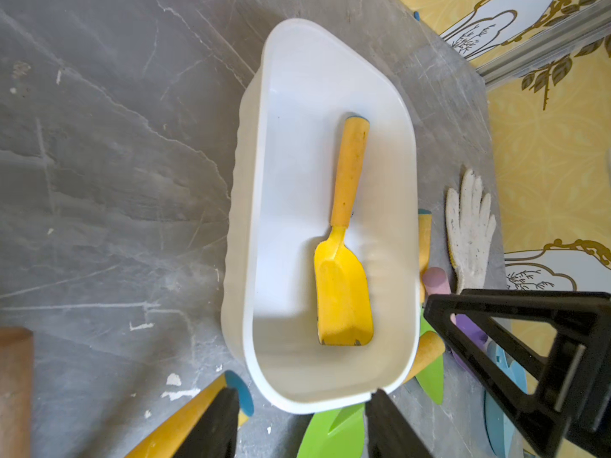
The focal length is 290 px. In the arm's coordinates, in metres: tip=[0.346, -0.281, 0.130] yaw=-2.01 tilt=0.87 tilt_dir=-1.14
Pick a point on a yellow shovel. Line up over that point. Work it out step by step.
Yellow shovel: at (344, 310)
Where the gripper would land: (186, 347)
Gap right in the image ~ 0.127 m
Gap up in the image ~ 0.019 m
Image right, in the arm's axes = (cos(yaw), sin(yaw)) = (cos(-2.01), sin(-2.01)) = (-0.425, -0.905)
Image up, in the arm's axes = (-sin(yaw), cos(yaw)) = (0.905, -0.425)
Move = gap right * image right + gap up * image up = 0.127 * (-0.425, -0.905) + 0.019 * (0.905, -0.425) = (-0.037, -0.123) m
New position = tip + move = (0.346, -0.281) + (-0.037, -0.123) = (0.309, -0.404) m
Distance to move = sqrt((-0.037)**2 + (-0.123)**2) = 0.128 m
Lined up before the move (within 0.02 m)? 0.128 >= 0.02, so no
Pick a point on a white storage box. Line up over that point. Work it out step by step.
White storage box: at (313, 83)
Where the gripper would land: (186, 347)
Gap right in the image ~ 0.088 m
Gap up in the image ~ 0.203 m
Image right, in the arm's axes = (cos(yaw), sin(yaw)) = (cos(-2.01), sin(-2.01)) = (-0.425, -0.905)
Image up, in the arm's axes = (-sin(yaw), cos(yaw)) = (0.905, -0.425)
Move = gap right * image right + gap up * image up = 0.088 * (-0.425, -0.905) + 0.203 * (0.905, -0.425) = (0.146, -0.166) m
New position = tip + move = (0.346, -0.281) + (0.146, -0.166) = (0.492, -0.447) m
Distance to move = sqrt(0.146**2 + (-0.166)**2) = 0.221 m
Lined up before the move (within 0.02 m)? 0.221 >= 0.02, so no
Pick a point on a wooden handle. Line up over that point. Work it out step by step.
Wooden handle: at (356, 126)
Where the gripper would land: (186, 347)
Gap right in the image ~ 0.138 m
Gap up in the image ~ 0.180 m
Image right, in the arm's axes = (cos(yaw), sin(yaw)) = (cos(-2.01), sin(-2.01)) = (-0.425, -0.905)
Image up, in the arm's axes = (-sin(yaw), cos(yaw)) = (0.905, -0.425)
Move = gap right * image right + gap up * image up = 0.138 * (-0.425, -0.905) + 0.180 * (0.905, -0.425) = (0.104, -0.201) m
New position = tip + move = (0.346, -0.281) + (0.104, -0.201) = (0.450, -0.482) m
Distance to move = sqrt(0.104**2 + (-0.201)**2) = 0.226 m
Lined up before the move (within 0.02 m)? 0.226 >= 0.02, so no
